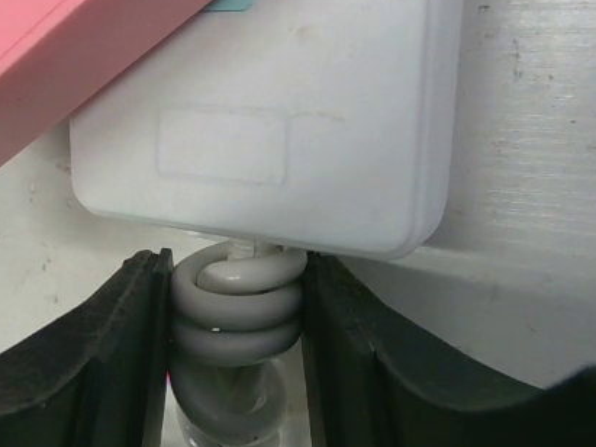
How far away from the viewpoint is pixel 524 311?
0.442 feet

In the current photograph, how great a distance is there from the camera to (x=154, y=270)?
0.13 meters

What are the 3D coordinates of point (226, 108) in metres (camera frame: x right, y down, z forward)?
(-0.014, -0.022, 0.118)

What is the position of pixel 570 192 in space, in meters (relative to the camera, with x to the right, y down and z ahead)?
(0.052, -0.006, 0.126)

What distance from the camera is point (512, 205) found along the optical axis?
0.431 ft

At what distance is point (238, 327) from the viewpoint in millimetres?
127

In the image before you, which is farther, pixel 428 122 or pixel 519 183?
pixel 519 183

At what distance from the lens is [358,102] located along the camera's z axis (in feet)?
0.36

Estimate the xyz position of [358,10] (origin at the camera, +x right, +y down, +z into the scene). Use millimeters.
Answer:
(10, -36, 107)

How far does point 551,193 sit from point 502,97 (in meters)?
0.02

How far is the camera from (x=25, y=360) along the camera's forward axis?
0.267 ft

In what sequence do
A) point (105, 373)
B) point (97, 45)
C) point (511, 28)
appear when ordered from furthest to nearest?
point (511, 28)
point (97, 45)
point (105, 373)

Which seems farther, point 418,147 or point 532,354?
point 532,354

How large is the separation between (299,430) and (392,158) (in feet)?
0.28

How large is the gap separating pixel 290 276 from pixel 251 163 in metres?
0.03

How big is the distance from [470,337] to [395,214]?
0.04 metres

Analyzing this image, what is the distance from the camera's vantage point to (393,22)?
10.6 cm

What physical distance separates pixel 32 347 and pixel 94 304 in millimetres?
20

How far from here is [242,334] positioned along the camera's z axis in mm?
129

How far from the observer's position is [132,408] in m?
0.10

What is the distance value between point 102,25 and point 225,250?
0.184 feet

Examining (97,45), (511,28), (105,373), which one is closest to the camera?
(105,373)
